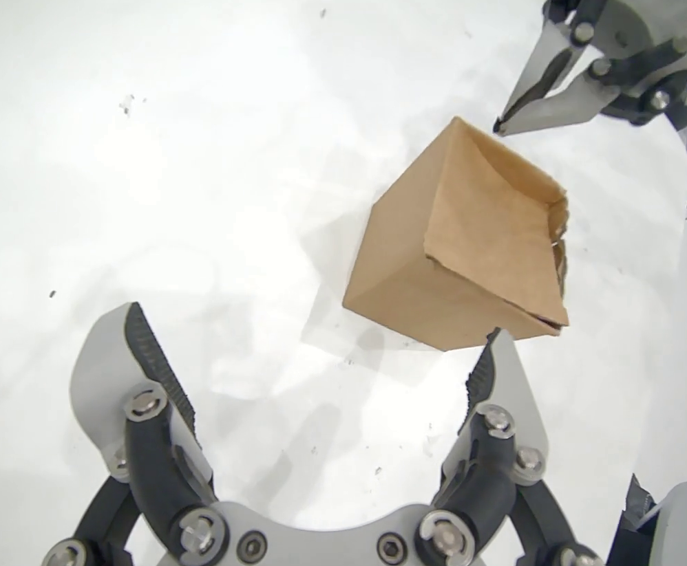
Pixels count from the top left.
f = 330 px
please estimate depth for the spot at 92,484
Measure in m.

0.126m

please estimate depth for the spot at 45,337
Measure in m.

0.136m

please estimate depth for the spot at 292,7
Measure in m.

0.260m

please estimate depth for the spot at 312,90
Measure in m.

0.243m

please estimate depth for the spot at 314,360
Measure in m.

0.184m

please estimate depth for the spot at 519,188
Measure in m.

0.187m

